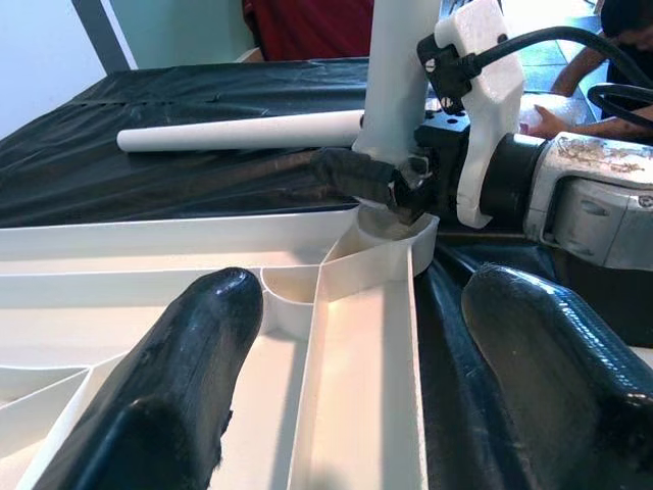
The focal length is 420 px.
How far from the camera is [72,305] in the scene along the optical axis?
28.3cm

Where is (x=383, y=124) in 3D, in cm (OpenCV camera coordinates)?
(3.2, -7.2, 25.0)

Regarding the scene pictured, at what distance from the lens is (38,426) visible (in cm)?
20.1

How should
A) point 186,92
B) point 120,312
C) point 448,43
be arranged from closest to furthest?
point 448,43 < point 120,312 < point 186,92

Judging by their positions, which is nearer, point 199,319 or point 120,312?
point 199,319

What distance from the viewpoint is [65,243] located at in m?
0.332

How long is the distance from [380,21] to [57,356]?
10.69 inches

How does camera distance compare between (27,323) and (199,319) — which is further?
(27,323)

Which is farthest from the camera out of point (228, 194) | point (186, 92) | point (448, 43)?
point (186, 92)

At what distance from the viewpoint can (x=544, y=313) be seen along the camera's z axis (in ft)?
0.241

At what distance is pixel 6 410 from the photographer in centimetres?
19.6

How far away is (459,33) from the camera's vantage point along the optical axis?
193 millimetres

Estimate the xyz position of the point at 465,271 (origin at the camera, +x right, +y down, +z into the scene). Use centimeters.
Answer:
(8.7, 1.8, 26.4)

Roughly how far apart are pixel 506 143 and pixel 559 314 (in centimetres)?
16.4

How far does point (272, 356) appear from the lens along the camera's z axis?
229 millimetres

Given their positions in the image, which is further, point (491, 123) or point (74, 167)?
point (74, 167)

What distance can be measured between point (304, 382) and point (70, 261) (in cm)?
24.9

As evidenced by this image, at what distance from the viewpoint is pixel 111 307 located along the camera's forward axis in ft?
0.916

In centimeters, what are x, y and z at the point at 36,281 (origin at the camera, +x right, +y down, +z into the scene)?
(-20.1, 2.6, 28.0)

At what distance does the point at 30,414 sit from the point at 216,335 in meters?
0.188

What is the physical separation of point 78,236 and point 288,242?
171mm

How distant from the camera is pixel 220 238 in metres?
0.314

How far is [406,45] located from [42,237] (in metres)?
0.314
